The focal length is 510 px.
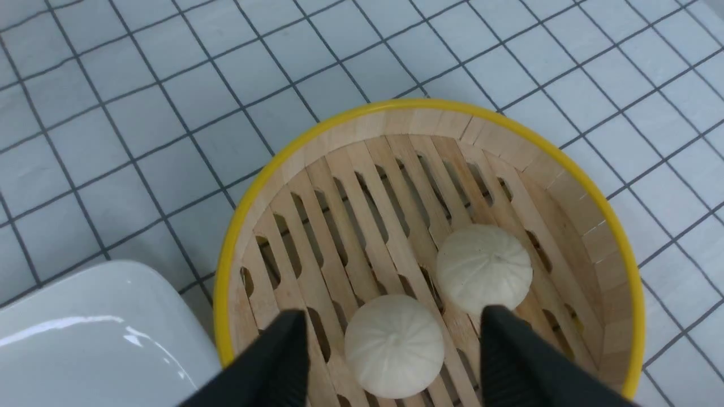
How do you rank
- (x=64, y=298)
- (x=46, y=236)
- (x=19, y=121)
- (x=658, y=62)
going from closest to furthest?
(x=64, y=298)
(x=46, y=236)
(x=19, y=121)
(x=658, y=62)

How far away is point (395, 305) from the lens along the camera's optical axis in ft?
0.93

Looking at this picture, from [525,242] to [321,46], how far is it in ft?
0.71

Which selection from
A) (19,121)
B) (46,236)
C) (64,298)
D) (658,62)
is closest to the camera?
(64,298)

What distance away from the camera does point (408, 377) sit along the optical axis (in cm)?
25.6

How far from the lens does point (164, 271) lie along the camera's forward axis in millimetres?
325

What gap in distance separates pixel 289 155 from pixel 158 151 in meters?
0.12

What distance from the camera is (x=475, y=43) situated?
1.365ft

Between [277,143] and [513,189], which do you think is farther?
[277,143]

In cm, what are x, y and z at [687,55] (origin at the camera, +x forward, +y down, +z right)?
(43.0, -13.2, 26.2)

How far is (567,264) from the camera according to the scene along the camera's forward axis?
314mm

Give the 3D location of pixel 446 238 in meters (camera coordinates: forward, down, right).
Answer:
(0.298, 0.015, 0.043)

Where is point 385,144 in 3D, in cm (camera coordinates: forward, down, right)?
(34.1, -4.6, 0.8)

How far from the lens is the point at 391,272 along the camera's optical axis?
31.4cm

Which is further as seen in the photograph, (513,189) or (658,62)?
(658,62)

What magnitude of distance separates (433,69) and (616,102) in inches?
5.74

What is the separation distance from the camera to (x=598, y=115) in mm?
399

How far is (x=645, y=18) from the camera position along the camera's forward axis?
441 mm

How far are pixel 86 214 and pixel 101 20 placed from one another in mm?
162

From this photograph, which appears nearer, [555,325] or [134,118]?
[555,325]

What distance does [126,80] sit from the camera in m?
0.38

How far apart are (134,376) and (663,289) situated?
341 millimetres

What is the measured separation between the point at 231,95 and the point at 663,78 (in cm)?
34.3
